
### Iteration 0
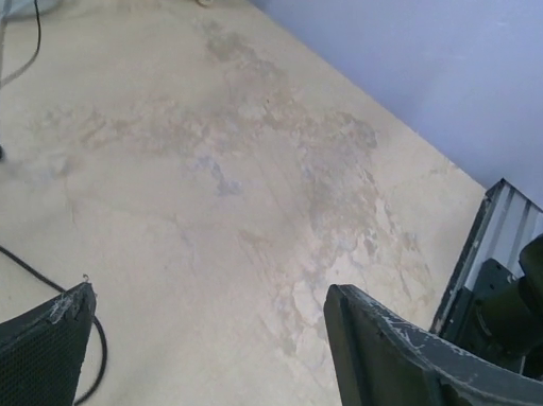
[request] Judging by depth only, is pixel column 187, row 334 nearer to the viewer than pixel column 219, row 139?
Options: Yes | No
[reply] Yes
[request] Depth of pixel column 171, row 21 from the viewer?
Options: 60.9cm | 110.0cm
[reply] 60.9cm
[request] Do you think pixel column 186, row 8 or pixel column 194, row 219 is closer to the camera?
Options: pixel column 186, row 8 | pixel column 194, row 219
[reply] pixel column 194, row 219
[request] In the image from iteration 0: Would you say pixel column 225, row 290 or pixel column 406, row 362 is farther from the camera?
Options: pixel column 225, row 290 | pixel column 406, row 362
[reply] pixel column 225, row 290

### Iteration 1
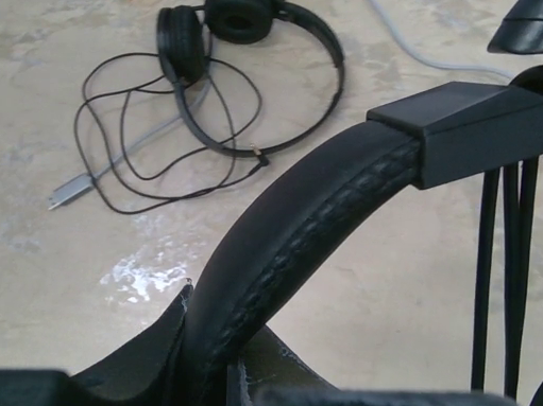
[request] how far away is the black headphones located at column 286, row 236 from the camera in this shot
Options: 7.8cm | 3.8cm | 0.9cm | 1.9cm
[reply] 7.8cm
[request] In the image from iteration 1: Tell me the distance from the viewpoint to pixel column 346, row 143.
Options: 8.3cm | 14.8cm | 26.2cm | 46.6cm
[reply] 8.3cm
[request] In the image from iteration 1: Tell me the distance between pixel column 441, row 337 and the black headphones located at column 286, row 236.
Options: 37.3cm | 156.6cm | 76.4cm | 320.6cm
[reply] 37.3cm
